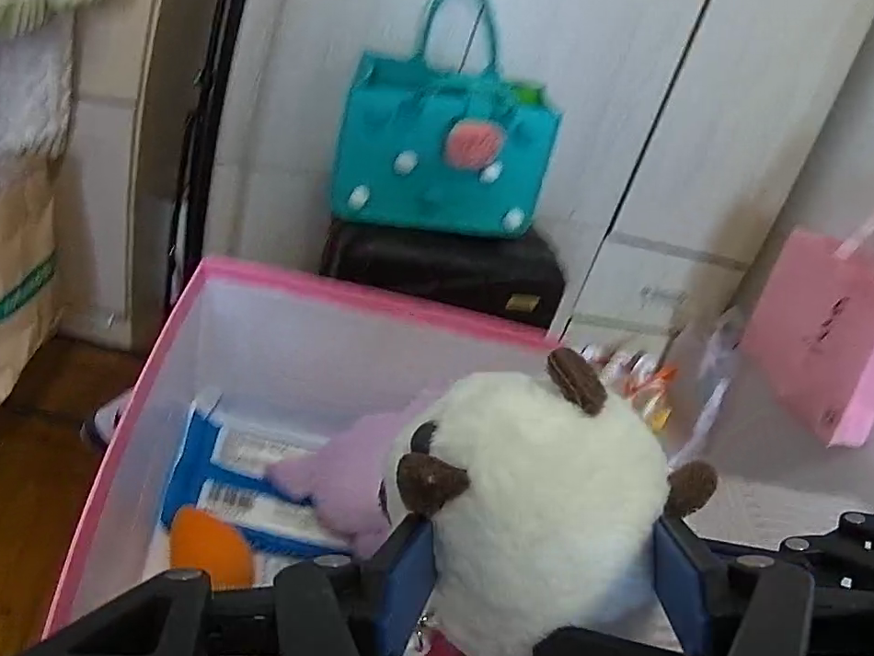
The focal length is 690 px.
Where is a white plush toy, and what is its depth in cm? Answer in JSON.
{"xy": [542, 487], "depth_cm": 14.3}
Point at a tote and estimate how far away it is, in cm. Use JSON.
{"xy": [434, 150], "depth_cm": 84.6}
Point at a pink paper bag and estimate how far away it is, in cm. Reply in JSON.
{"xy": [828, 333], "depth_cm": 101.0}
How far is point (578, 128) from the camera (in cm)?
106.2
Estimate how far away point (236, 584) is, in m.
0.268
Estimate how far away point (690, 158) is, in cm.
114.2
